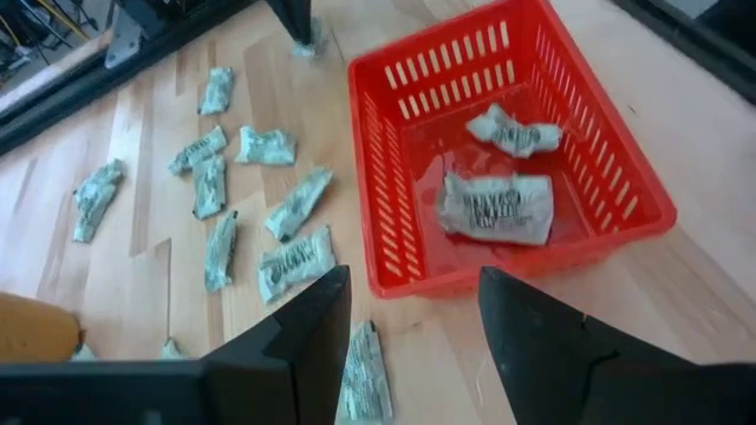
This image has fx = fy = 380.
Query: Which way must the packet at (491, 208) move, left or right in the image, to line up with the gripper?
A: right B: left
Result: B: left
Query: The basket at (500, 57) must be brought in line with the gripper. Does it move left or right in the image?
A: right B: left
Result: B: left
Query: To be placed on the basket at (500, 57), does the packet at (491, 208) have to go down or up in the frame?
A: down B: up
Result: B: up
